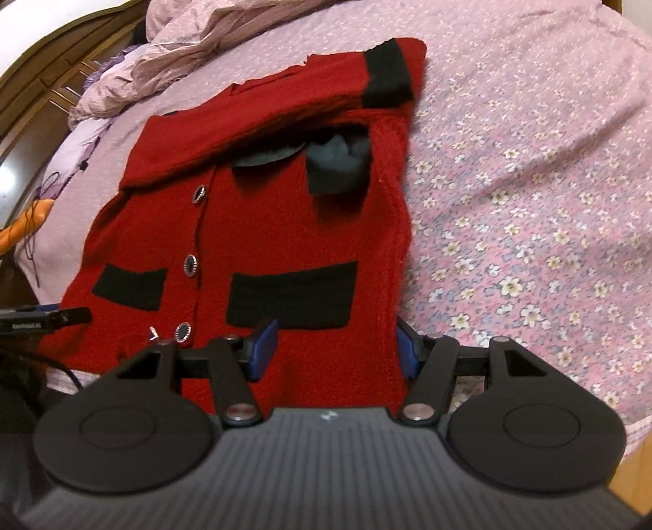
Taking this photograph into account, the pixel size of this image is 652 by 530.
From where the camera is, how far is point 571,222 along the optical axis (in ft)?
0.467

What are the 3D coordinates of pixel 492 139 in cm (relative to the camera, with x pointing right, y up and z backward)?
(12.5, 8.7, -19.9)

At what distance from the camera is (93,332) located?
254 mm

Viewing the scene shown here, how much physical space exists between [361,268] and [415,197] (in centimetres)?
6.8

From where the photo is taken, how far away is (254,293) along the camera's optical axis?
223mm

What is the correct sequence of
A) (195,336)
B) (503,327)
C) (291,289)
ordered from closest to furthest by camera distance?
(503,327), (291,289), (195,336)

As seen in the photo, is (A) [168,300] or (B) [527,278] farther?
(A) [168,300]

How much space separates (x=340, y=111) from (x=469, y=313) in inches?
7.32

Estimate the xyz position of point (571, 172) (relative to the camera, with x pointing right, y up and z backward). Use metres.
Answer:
(0.170, 0.057, -0.158)

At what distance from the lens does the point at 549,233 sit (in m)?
0.144

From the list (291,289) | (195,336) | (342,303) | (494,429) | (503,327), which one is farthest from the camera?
(195,336)

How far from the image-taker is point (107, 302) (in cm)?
28.1

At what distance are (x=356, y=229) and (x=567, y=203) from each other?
0.483 ft

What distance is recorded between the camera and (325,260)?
20.5 cm

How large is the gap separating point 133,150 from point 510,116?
473 millimetres

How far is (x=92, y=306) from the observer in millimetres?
276

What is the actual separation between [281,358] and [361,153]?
0.157 meters

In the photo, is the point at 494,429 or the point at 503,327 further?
the point at 503,327

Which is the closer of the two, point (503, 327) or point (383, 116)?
point (503, 327)

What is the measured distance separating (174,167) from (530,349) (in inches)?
14.07

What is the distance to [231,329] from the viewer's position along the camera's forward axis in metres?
0.229

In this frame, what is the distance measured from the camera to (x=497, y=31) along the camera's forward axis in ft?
0.908

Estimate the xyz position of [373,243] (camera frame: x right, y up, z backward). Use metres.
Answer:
(0.026, 0.005, -0.181)
